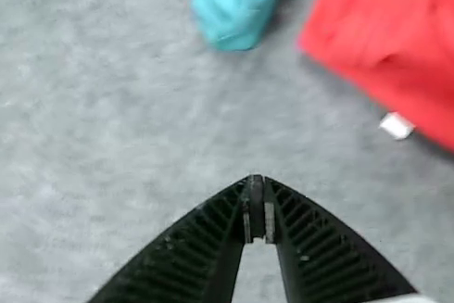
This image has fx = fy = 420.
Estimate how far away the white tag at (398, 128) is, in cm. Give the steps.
Real size: about 1.8 cm
Edges: (383, 117), (408, 135)
Size in the image = sqrt((408 - 383)^2 + (135 - 117)^2) = 31 px
Depth = focal length * real size / size in the image = 420 * 1.8 / 31 = 24.4 cm
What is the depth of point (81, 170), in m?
0.240
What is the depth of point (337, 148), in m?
0.245
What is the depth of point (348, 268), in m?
0.091
